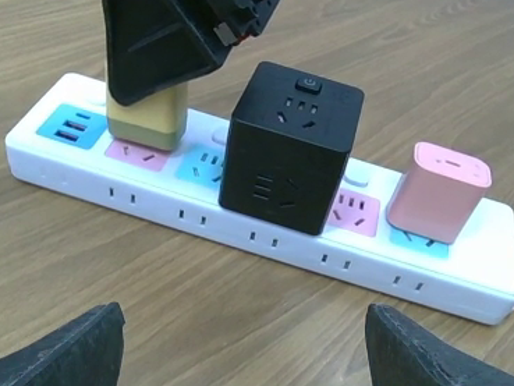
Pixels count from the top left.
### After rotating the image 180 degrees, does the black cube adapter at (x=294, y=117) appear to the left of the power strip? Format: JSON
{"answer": "yes"}

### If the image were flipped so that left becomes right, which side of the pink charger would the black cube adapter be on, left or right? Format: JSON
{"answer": "right"}

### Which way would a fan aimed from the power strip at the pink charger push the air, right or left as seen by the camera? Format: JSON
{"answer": "right"}

